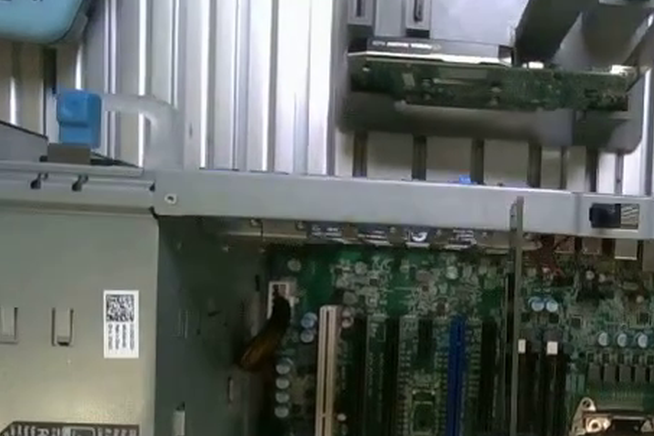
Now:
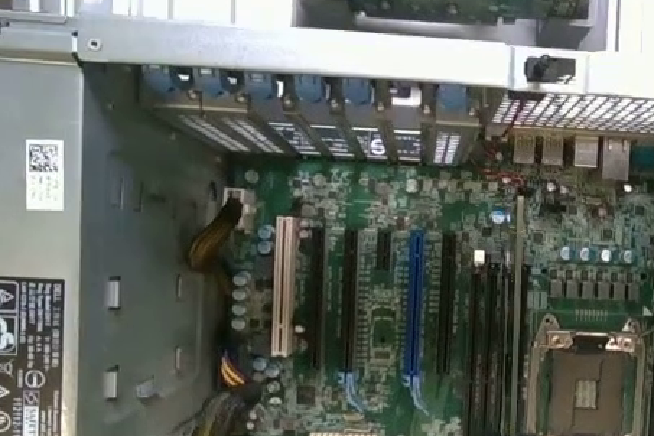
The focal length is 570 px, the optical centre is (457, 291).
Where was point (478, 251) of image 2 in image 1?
[520, 341]
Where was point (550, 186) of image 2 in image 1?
[589, 275]
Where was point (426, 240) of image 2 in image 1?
[466, 326]
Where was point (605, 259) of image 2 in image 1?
[642, 344]
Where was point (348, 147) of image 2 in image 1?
[393, 244]
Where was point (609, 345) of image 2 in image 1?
[645, 427]
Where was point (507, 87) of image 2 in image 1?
[573, 233]
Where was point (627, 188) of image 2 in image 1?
out of view
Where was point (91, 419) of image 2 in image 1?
out of view
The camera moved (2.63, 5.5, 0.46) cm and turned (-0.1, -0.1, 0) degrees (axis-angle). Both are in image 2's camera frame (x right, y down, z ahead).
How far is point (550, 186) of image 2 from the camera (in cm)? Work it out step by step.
Same point in image 1: (589, 275)
Lens distortion: small
With the camera's turn undone = (589, 275) rotated by (0.1, 0.1, 0) degrees = (590, 274)
Shift in y = 274 - 186 = 88 px
Pixels from centre = 274 - 291 = -17 px
Depth = (focal length * move down - pixels from centre * move ahead) / shift = (570 * 5.5 - (-17) * 0.46) / 88 = (3135 - (-7.82)) / 88 = 3142.82 / 88 = 35.7 cm
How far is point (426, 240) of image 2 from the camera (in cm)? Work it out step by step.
Same point in image 1: (466, 326)
Lens distortion: small
With the camera's turn undone = (466, 326) rotated by (0.1, 0.1, 0) degrees = (467, 325)
Shift in y = 325 - 240 = 85 px
Pixels from centre = 325 - 291 = 34 px
Depth = (focal length * move down - pixels from centre * move ahead) / shift = (570 * 5.5 - 34 * 0.46) / 85 = (3135 - 15.64) / 85 = 3119.36 / 85 = 36.7 cm
